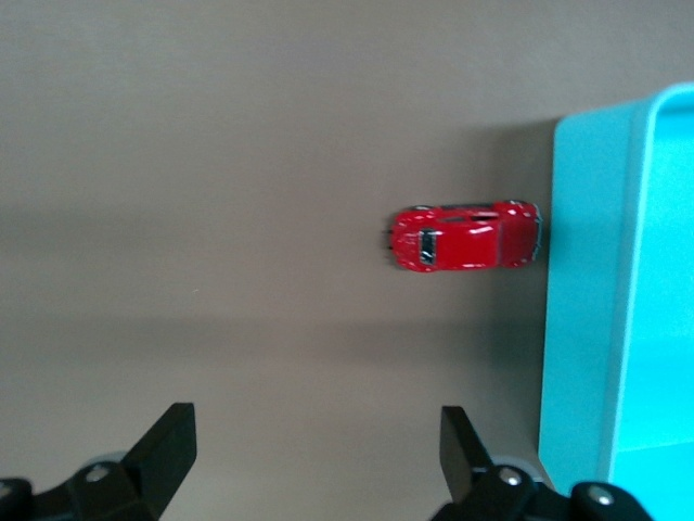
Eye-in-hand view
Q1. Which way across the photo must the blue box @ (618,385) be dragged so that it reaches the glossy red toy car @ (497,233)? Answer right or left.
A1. Left.

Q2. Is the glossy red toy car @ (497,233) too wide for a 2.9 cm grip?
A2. Yes.

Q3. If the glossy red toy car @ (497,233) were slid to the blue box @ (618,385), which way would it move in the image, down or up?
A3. Down.

